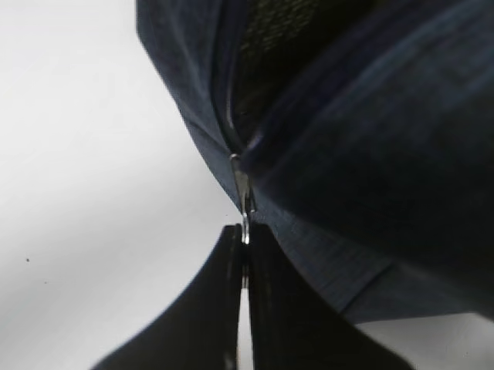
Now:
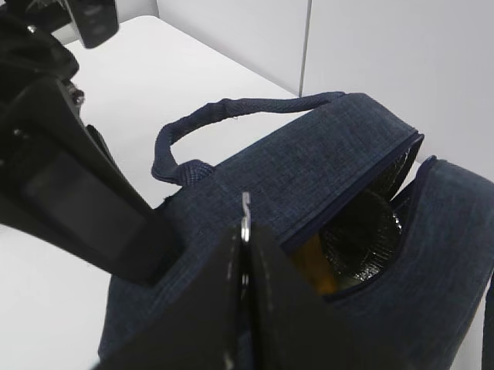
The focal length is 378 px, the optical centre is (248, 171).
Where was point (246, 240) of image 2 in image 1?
on the gripper
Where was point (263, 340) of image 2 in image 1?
on the gripper
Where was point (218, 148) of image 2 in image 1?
out of view
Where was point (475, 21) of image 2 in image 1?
out of view
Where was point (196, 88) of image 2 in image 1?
out of view
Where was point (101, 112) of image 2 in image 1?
out of view
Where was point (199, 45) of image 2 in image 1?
out of view
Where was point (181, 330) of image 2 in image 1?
on the gripper
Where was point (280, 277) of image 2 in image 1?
on the gripper
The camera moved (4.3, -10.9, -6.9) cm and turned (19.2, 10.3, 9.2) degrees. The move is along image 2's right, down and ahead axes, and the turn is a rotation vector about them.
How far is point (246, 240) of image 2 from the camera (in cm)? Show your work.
Match in image 1: it moves with the camera, so can't triangulate
Depth ~ 10.4 cm
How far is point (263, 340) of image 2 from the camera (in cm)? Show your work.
Match in image 1: it moves with the camera, so can't triangulate
Depth ~ 6.5 cm
